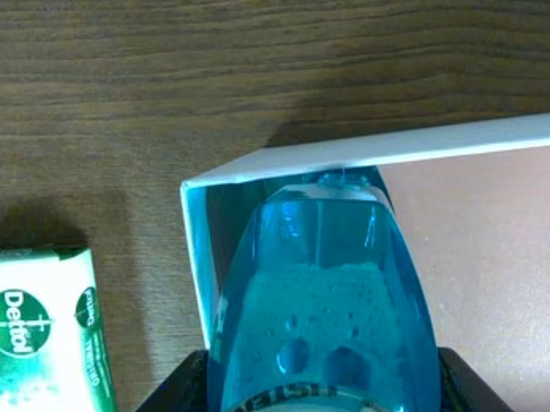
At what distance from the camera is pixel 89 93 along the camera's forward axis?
0.22 meters

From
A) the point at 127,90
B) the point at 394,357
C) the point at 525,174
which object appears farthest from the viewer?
the point at 127,90

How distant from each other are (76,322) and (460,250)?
15.8 centimetres

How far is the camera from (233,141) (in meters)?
0.21

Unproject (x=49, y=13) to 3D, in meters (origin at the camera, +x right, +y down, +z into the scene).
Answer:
(-0.091, -0.079, 0.217)

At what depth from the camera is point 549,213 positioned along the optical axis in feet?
0.65

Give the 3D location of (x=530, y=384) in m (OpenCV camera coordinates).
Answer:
(0.109, 0.076, 0.209)

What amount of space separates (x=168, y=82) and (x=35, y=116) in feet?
0.20

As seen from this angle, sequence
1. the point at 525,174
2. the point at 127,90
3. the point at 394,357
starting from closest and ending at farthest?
1. the point at 394,357
2. the point at 525,174
3. the point at 127,90

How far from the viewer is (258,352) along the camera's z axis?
0.08 meters

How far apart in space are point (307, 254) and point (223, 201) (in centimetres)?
4.6

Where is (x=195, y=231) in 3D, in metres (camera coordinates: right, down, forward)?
(-0.018, 0.006, 0.124)

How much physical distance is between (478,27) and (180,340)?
18.0 centimetres

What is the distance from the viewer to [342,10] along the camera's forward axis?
195mm

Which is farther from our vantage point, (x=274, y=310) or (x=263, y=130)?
(x=263, y=130)

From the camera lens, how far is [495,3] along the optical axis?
0.18 m

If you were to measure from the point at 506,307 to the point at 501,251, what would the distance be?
0.02 metres

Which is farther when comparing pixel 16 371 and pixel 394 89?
pixel 16 371

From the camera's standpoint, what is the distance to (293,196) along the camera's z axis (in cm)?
9.4

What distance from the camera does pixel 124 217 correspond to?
228mm

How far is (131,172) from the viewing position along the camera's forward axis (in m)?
0.22

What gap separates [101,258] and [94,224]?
0.01 meters
